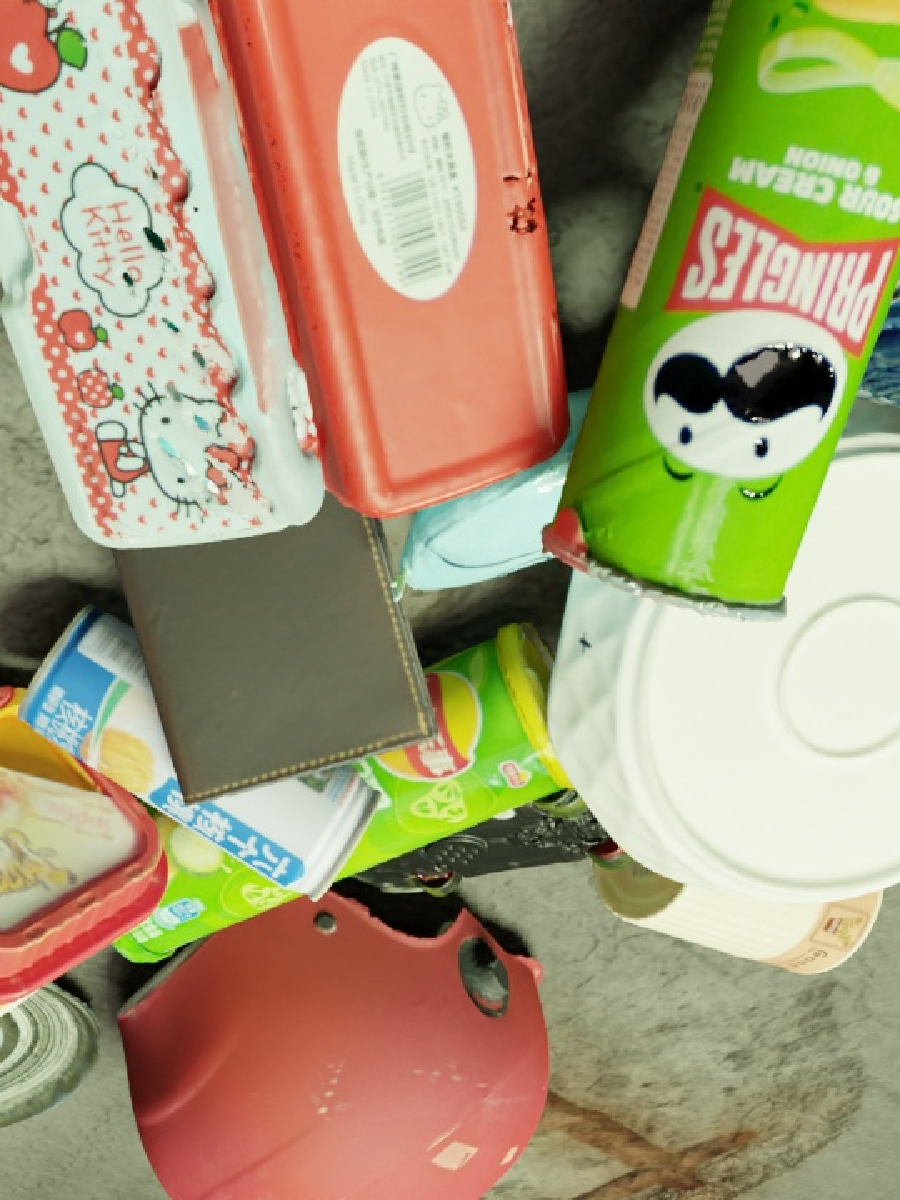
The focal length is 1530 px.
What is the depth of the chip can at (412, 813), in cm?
64.7
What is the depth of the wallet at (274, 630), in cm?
54.4
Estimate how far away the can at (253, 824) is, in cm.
58.4
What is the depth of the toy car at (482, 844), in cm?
69.2
